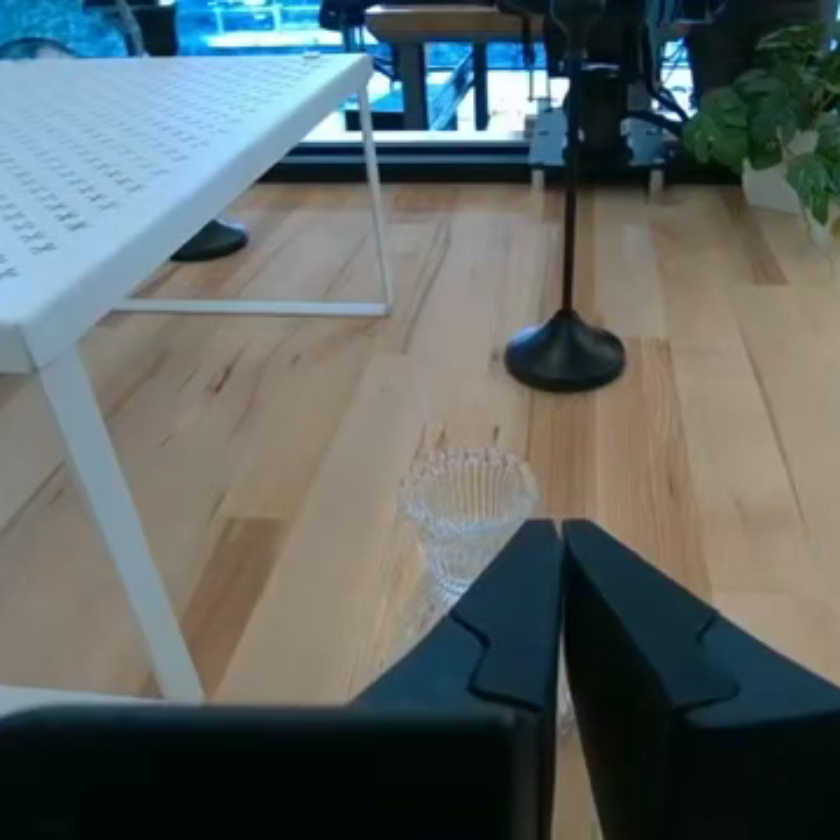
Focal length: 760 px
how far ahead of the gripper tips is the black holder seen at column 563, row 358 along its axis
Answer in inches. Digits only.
12.7
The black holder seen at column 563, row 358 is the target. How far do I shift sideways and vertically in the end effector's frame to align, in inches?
1.1 right, 2.2 down
